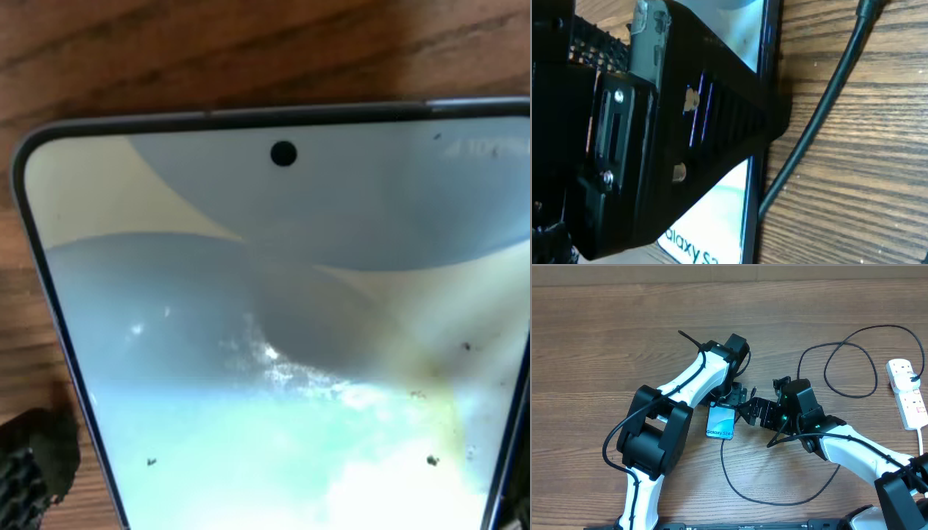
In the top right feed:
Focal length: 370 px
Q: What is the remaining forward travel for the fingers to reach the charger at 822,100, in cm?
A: 5.7 cm.
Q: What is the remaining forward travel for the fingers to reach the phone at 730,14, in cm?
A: 9.4 cm.
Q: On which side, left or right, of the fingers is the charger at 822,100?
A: Right.
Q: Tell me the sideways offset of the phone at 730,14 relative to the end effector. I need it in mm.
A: Left by 14 mm.
